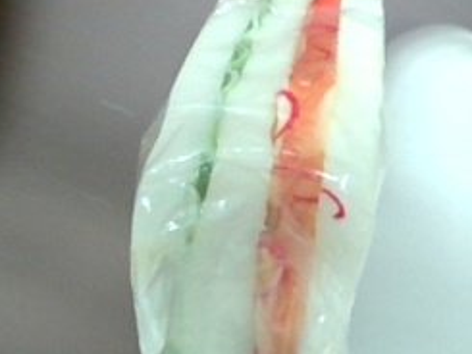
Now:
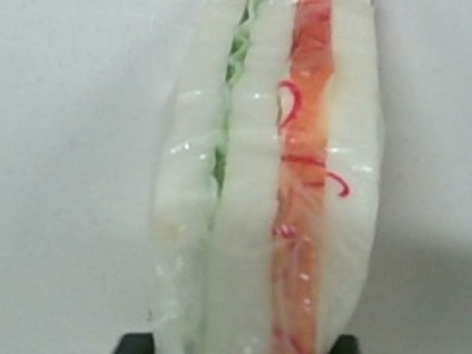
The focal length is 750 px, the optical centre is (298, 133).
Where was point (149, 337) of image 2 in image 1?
on the gripper
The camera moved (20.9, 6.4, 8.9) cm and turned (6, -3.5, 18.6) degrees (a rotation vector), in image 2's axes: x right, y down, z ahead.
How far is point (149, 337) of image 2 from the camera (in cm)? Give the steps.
Same point in image 1: it moves with the camera, so can't triangulate
Estimated depth: about 15.7 cm
